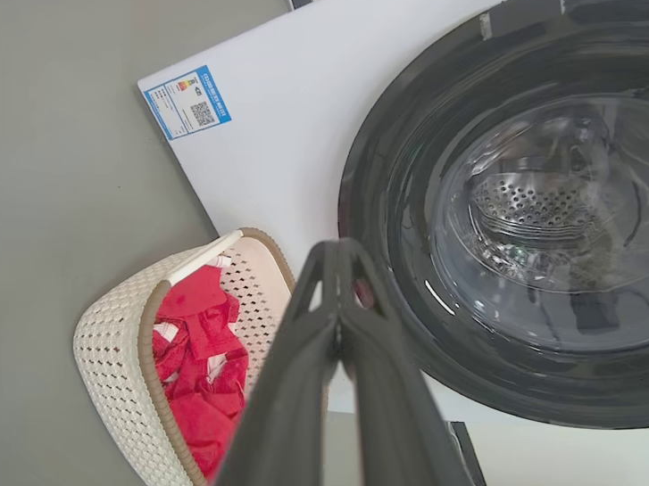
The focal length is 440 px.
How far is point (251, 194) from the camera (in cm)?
56.8
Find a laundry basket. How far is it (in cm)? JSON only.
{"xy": [116, 324], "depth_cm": 39.8}
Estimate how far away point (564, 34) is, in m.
0.367
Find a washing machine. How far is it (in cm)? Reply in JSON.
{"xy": [588, 114], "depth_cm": 41.8}
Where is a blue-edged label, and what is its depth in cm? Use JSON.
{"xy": [187, 105], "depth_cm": 52.9}
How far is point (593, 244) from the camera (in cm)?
48.6
